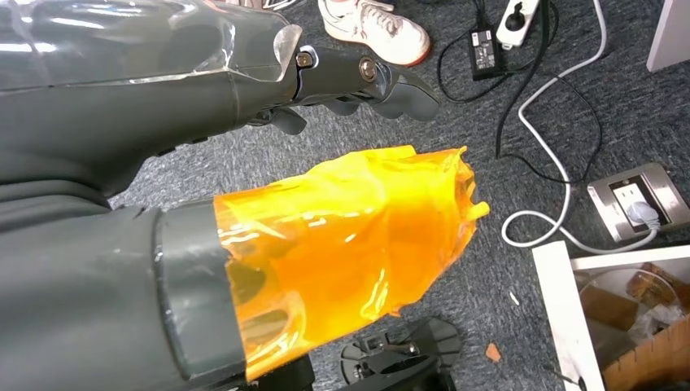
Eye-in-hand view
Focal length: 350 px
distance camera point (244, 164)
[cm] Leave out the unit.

90.3

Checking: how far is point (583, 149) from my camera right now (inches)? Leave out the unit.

25.6

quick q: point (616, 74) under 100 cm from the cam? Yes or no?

Yes.

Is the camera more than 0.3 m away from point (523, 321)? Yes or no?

Yes.

